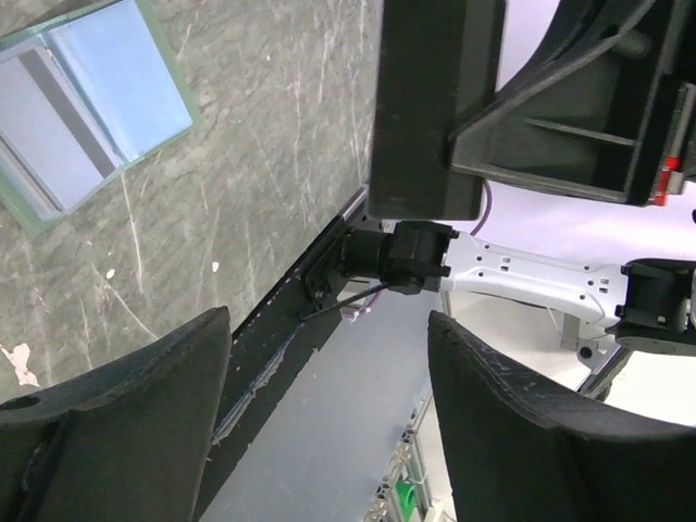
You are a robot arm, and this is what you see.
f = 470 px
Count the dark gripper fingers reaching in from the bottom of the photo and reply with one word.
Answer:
Two
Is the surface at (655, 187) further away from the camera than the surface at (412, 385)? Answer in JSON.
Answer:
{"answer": false}
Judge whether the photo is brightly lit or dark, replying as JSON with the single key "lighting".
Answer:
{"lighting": "bright"}
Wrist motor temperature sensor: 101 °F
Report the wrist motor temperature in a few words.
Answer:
101 °F
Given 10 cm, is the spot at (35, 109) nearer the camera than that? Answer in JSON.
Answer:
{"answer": false}
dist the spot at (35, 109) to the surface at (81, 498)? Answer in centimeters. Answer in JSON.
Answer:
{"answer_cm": 29.2}
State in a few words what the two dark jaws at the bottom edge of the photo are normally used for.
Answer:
Gripping and holding objects
